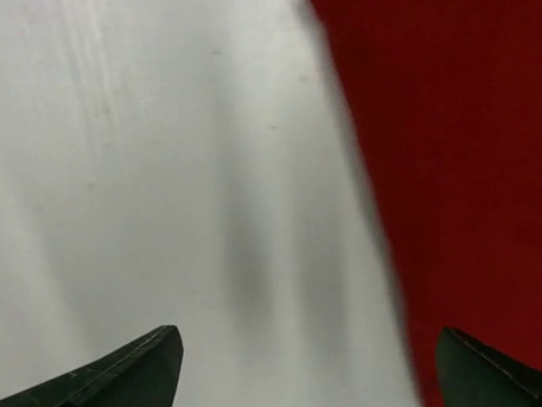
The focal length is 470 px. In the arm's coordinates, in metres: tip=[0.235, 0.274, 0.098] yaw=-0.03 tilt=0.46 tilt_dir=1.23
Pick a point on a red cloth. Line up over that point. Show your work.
Red cloth: at (522, 113)
Going straight down, the gripper lands at: (280, 234)
Offset right in the image ≈ 0.118 m
Offset up in the image ≈ 0.057 m
Image right, in the arm's axes = (cos(yaw), sin(yaw)) = (cos(-0.03), sin(-0.03)) = (1.000, -0.030)
Image up, in the arm's axes = (-sin(yaw), cos(yaw)) = (0.030, 1.000)
Move = offset right * image right + offset up * image up = 0.118 * (1.000, -0.030) + 0.057 * (0.030, 1.000) = (0.120, 0.053) m
New position = tip + move = (0.235, 0.274) + (0.120, 0.053) = (0.355, 0.327) m
Length of the move = sqrt(0.120^2 + 0.053^2) = 0.131 m
Lined up already (within 0.02 m)? 0.131 >= 0.02, so no
